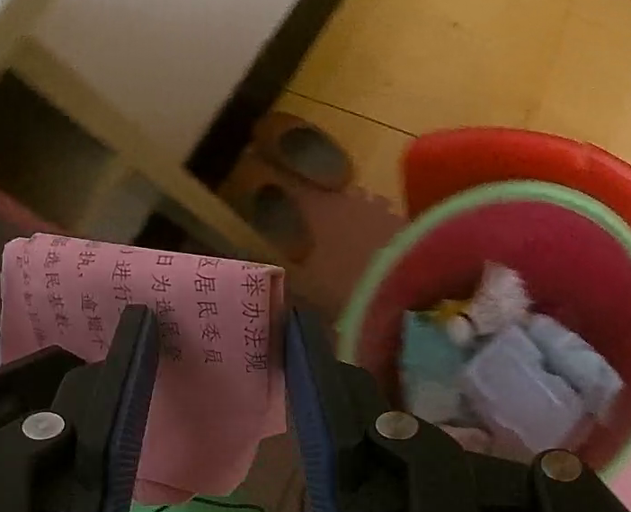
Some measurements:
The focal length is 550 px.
Operator: quick check: the surface at <143, 103> or the surface at <84, 391> closer to cam?
Robot: The surface at <84, 391>
Operator: quick check: the surface at <208, 23> or the surface at <383, 100> closer to cam?
Robot: The surface at <208, 23>
Operator: quick check: the surface at <545, 466> or the surface at <254, 371> closer to cam?
Robot: The surface at <545, 466>
Operator: What is the distance between the camera and the surface at <564, 67>?
Robot: 93.1cm
